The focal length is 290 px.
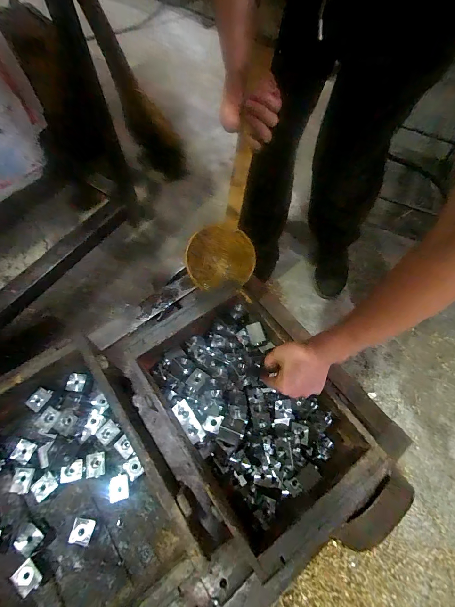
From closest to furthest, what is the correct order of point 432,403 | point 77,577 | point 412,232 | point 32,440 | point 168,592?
point 168,592 → point 77,577 → point 32,440 → point 432,403 → point 412,232

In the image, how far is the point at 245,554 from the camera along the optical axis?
0.479 meters

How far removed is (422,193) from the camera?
3.602 ft

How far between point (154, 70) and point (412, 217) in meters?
1.533

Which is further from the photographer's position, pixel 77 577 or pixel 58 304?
pixel 58 304

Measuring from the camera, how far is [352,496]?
383mm

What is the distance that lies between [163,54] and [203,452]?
1981 mm

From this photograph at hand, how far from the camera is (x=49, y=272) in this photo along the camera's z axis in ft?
2.465

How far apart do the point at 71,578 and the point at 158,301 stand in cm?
49.5

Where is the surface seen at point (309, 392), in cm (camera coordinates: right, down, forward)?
(12.0, 13.1, 42.0)

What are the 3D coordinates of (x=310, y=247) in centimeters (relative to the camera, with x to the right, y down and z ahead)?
(26.7, -18.2, 92.7)

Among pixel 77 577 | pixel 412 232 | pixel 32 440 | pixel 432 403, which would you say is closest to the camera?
pixel 77 577

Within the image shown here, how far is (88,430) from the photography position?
0.506 meters

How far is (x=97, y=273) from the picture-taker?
84.3 centimetres

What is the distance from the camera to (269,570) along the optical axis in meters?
0.348

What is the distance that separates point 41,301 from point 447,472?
110.3cm

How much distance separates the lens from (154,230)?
0.966 m

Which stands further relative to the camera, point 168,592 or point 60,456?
point 60,456

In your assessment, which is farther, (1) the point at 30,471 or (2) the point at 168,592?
(1) the point at 30,471

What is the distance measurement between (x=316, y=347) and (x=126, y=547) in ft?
1.438

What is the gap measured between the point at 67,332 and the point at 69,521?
464 mm

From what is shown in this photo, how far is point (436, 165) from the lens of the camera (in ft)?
3.582

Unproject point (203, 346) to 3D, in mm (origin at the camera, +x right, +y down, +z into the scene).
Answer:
(-44, 79, 532)
